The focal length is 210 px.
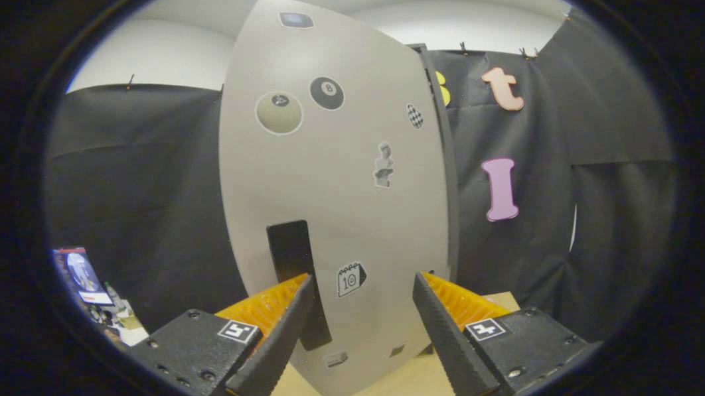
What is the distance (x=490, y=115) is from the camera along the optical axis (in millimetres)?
770

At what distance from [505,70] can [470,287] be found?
4.301ft

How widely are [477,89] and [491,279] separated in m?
1.090

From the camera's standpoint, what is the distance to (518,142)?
0.729m

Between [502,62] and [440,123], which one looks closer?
[440,123]

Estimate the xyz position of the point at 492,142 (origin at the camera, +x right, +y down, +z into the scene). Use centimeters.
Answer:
(63.4, -28.3, 78.9)

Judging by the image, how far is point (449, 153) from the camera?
0.388 metres

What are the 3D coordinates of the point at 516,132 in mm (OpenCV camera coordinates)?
(763, -345, 724)

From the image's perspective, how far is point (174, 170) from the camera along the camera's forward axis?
806mm

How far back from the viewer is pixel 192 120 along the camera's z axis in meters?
0.869

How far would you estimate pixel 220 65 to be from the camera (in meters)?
1.031

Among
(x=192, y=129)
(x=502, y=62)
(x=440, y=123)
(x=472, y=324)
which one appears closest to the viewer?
(x=472, y=324)

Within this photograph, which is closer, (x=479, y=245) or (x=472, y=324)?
(x=472, y=324)

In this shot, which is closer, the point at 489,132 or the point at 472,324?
the point at 472,324

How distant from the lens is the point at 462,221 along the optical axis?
88.2 centimetres

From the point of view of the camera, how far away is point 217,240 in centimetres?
98.8

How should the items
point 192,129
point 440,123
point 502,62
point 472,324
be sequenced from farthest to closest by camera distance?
point 192,129
point 502,62
point 440,123
point 472,324

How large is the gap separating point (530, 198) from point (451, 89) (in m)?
0.708

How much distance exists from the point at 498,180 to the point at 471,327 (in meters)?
0.955

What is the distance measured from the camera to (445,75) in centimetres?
82.3

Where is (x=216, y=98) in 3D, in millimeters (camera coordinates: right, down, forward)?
(-864, -709, 991)

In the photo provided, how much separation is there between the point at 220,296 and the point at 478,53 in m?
2.111

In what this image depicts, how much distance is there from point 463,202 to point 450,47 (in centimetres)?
99.5
